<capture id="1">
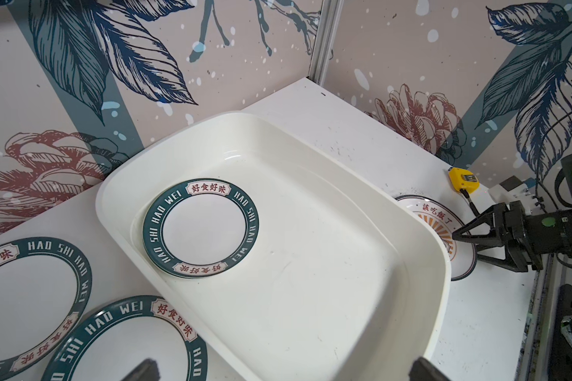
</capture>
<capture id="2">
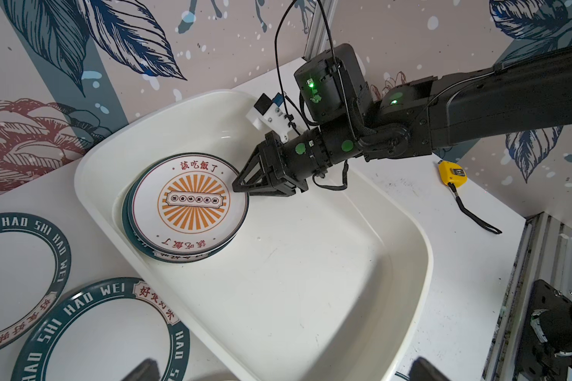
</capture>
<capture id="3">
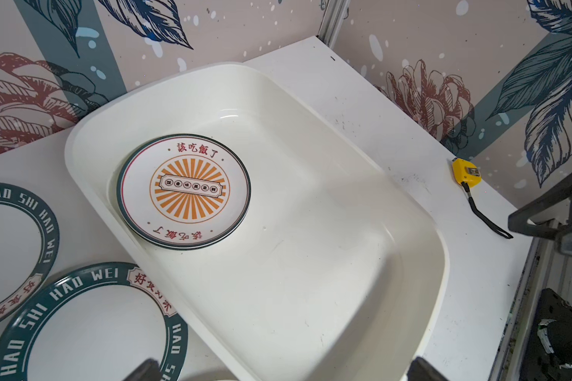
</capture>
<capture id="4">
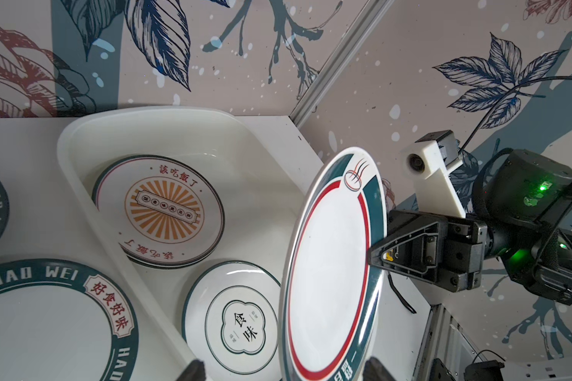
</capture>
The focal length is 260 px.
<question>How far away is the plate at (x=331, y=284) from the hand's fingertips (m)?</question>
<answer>Roughly 0.122 m.</answer>
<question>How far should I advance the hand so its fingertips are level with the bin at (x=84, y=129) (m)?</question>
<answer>About 0.261 m, forward only.</answer>
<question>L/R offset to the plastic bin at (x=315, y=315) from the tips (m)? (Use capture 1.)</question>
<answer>My estimate is 0.049 m right.</answer>
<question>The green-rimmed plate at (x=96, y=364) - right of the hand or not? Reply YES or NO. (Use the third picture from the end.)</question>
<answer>NO</answer>
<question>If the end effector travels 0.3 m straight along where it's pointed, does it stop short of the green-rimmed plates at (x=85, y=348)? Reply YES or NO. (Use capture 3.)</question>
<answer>NO</answer>
